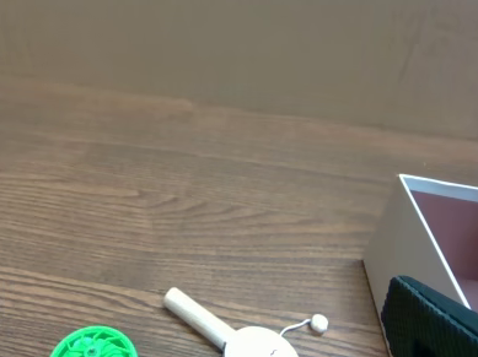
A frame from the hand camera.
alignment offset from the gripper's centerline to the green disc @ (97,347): left 6 cm, down 14 cm
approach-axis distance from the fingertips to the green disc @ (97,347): 9 cm
